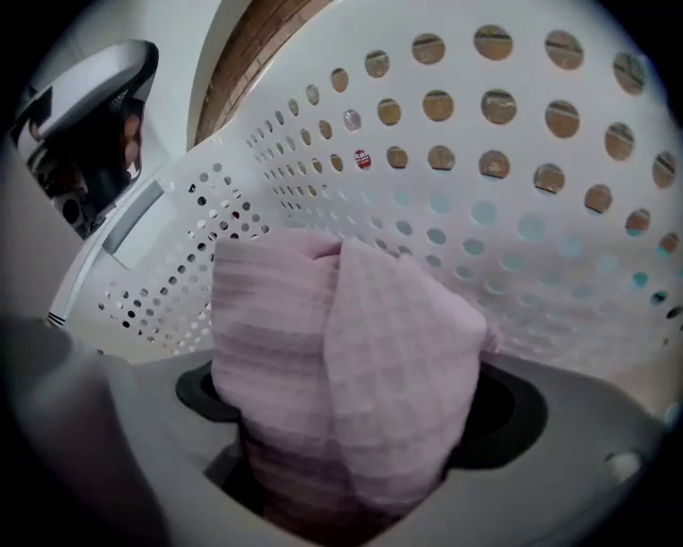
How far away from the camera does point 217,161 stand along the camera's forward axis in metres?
0.114

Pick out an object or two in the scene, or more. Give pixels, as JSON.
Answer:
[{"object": "basket wall", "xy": [480, 160]}, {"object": "pink checked cloth", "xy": [352, 374]}]
